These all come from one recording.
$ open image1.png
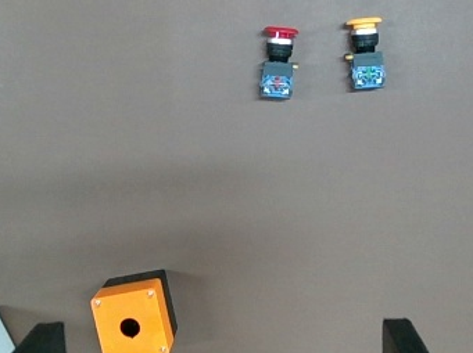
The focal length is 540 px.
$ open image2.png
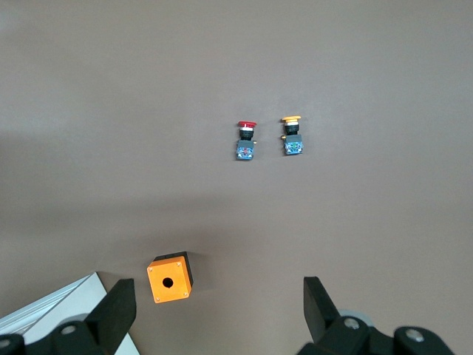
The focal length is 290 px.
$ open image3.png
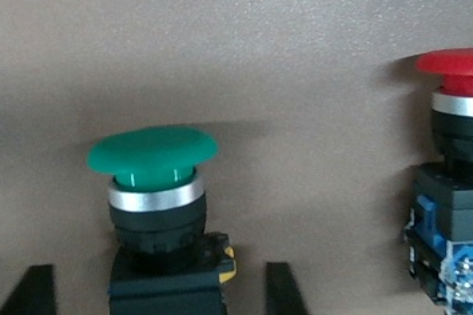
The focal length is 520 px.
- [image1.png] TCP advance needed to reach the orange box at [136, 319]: 39.1 cm
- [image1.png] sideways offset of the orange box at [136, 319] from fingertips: left by 11.7 cm
